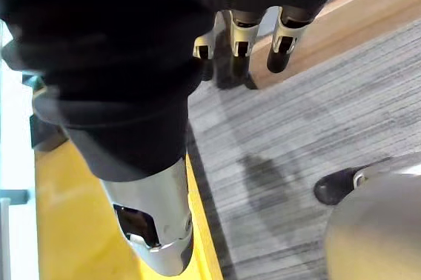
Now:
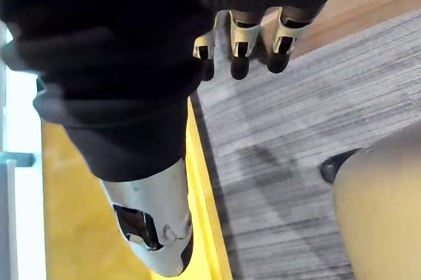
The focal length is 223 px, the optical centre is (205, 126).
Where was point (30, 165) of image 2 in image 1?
[25, 202]
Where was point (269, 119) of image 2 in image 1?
[260, 142]
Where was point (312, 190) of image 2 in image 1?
[307, 213]
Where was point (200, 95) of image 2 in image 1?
[191, 121]
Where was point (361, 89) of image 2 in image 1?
[345, 109]
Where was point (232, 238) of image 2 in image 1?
[231, 267]
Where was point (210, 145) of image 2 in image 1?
[204, 171]
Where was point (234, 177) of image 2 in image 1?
[230, 203]
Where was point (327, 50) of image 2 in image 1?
[309, 74]
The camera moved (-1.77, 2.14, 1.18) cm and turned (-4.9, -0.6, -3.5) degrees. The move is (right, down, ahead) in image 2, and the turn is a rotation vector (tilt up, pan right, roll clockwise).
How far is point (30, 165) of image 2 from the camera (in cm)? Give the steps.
In image 1: (25, 202)
Lens distortion: small
Without the rotation = (25, 202) rotated by (4.9, 0.6, 3.5) degrees = (29, 170)
Disparity in y = 170 − 165 = 5 px, too small to triangulate
Depth ≈ 83.3 cm
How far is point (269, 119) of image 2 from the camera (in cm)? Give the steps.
In image 1: (260, 142)
Lens distortion: small
Without the rotation = (260, 142) rotated by (4.9, 0.6, 3.5) degrees = (262, 126)
Disparity in x = 262 − 269 = -7 px, too small to triangulate
Depth ≈ 61.9 cm
